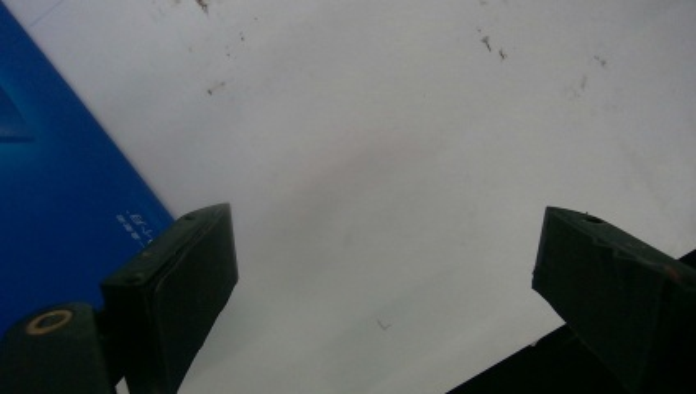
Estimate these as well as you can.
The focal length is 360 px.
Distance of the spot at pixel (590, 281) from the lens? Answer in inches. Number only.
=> 3.0
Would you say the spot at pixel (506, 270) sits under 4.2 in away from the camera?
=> no
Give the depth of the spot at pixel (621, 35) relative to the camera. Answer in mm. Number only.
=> 181
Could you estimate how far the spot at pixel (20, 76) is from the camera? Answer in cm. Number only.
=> 15.4
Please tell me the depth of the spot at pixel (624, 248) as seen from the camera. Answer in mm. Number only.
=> 68
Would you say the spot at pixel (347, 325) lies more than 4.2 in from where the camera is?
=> yes
